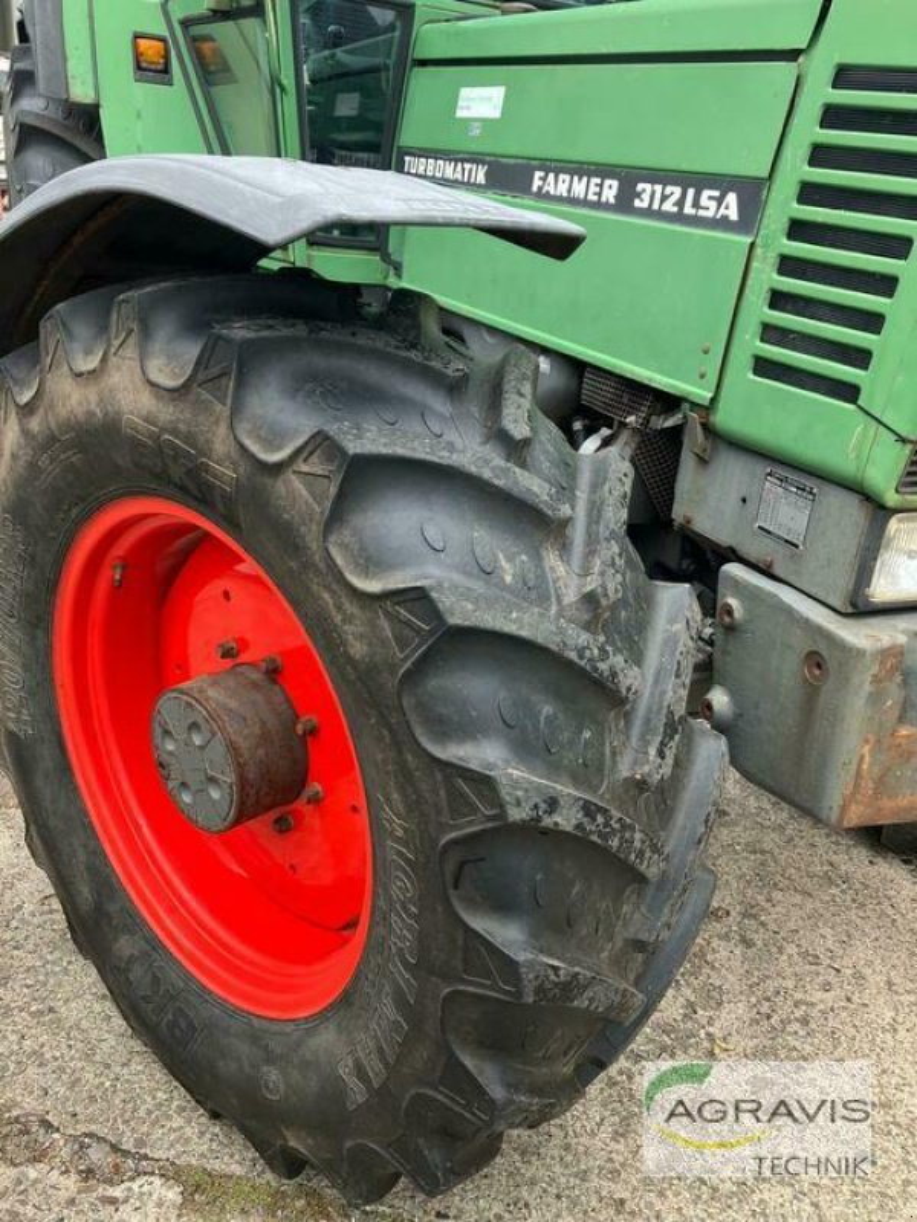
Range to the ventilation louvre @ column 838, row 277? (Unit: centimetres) Around 229.7 centimetres.
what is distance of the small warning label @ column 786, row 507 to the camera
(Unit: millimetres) 2412 millimetres from the camera.
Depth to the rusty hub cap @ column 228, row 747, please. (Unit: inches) 86.4 inches or so.
